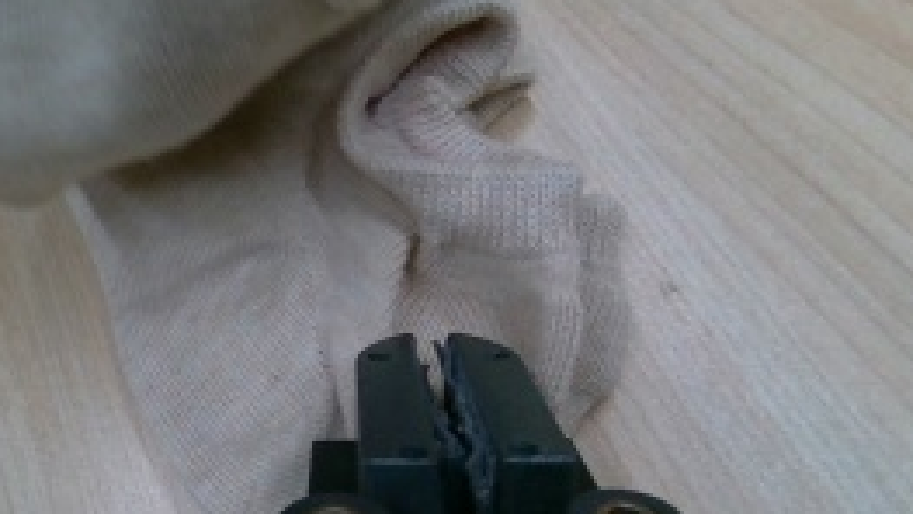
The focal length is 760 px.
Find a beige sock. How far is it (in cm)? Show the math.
Location: (314, 217)
Endpoints: (94, 253), (514, 29)
Size in pixels = √((514 - 94)² + (253 - 29)²) = 476 px
Actual size ≈ 8.1 cm
Depth = focal length × actual size / size in pixels = 760 × 8.1 / 476 = 12.9 cm
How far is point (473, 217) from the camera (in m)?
0.105
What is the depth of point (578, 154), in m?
0.132
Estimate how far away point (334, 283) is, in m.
0.112
